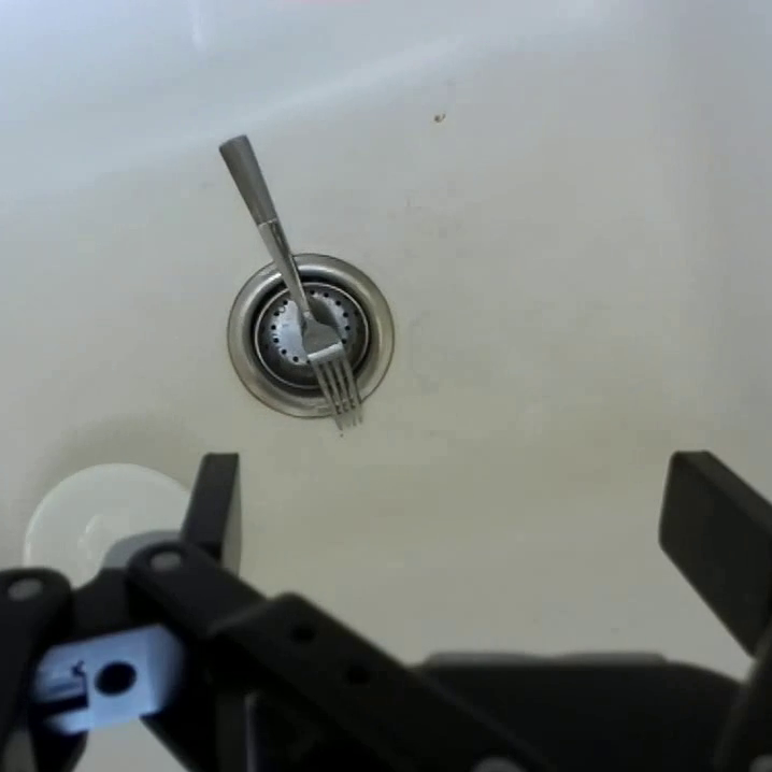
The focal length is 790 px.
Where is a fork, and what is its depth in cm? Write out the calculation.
Pixel: (323, 342)
Opposite edges: (233, 137), (356, 424)
Apparent size = √((356 − 233)² + (424 − 137)²) = 312 px
Real size ≈ 20.7 cm
Distance from the camera = focal length × real size / apparent size = 790 × 20.7 / 312 = 52.4 cm
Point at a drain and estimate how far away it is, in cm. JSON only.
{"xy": [346, 299], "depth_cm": 53.1}
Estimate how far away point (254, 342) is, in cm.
54.5
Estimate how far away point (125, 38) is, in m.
0.424
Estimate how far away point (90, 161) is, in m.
0.517
